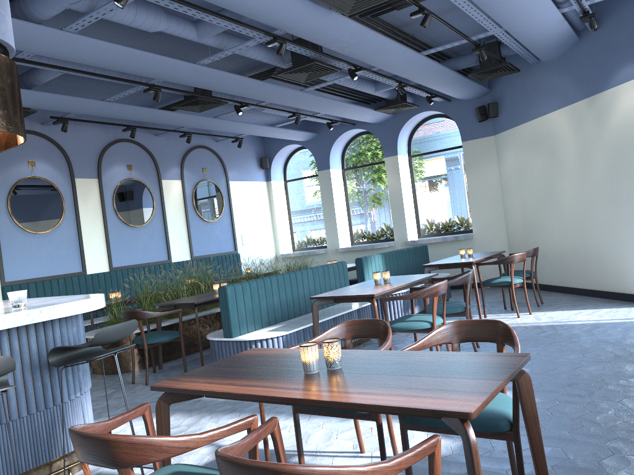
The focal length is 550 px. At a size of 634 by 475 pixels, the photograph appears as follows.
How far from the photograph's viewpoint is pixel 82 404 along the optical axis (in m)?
3.62

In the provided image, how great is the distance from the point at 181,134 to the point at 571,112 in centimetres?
683

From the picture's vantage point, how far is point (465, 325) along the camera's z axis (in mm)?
2820

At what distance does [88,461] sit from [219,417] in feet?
8.61

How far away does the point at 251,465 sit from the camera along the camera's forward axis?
52.5 inches

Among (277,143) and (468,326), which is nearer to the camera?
(468,326)

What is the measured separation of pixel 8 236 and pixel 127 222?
6.55 feet

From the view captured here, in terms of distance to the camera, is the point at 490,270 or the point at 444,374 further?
the point at 490,270

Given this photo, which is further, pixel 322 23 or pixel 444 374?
pixel 322 23

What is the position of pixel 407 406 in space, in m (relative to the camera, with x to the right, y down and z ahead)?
(0.28, 0.53, 1.70)

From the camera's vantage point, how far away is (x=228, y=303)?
17.0ft

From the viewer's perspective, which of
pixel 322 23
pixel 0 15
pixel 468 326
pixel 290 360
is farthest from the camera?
pixel 322 23

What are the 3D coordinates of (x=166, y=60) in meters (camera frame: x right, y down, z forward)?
(-1.67, -1.96, 6.07)

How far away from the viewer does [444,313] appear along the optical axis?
16.0 ft

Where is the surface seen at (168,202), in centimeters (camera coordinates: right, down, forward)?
(-275, -65, 1015)

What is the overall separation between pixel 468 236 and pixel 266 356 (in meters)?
7.81

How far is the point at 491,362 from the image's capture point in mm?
2095

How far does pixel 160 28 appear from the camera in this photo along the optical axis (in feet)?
18.0

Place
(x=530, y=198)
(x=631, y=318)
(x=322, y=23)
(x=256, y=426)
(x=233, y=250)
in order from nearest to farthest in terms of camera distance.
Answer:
(x=256, y=426) < (x=322, y=23) < (x=631, y=318) < (x=530, y=198) < (x=233, y=250)

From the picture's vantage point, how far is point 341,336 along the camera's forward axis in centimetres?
327

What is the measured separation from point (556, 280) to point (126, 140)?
7.42 metres

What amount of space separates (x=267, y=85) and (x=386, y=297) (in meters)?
4.03

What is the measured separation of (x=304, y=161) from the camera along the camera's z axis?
12596 mm
